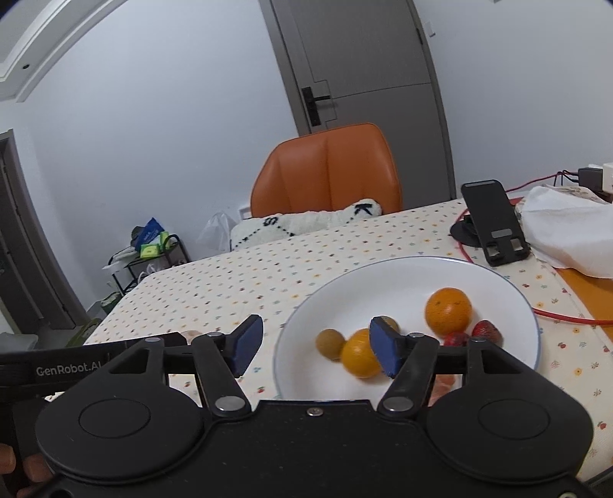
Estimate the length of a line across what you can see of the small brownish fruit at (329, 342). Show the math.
Physical size ≈ 2.5 cm
Endpoints: (324, 357), (334, 329)
Size in the image = √((334 − 324)² + (357 − 329)²) = 30 px
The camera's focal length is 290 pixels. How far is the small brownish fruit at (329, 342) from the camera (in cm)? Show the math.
Distance from the camera = focal length × physical size / size in the image = 290 × 2.5 / 30 = 24.2 cm
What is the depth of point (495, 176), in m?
1.123
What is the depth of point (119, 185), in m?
1.723
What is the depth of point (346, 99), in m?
1.474
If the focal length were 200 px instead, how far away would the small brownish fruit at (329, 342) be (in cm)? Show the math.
Distance from the camera = focal length × physical size / size in the image = 200 × 2.5 / 30 = 16.7 cm
